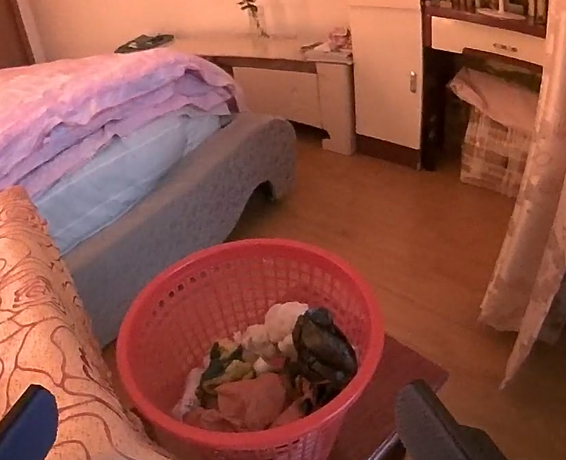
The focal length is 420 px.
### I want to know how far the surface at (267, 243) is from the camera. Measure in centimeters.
39.4 centimeters

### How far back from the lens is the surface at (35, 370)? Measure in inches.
8.9 inches

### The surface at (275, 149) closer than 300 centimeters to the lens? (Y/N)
Y

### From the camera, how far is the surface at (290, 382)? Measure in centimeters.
33.2 centimeters

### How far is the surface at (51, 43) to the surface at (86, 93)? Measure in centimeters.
358.4 centimeters

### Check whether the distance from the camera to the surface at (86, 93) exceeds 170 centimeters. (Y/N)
N

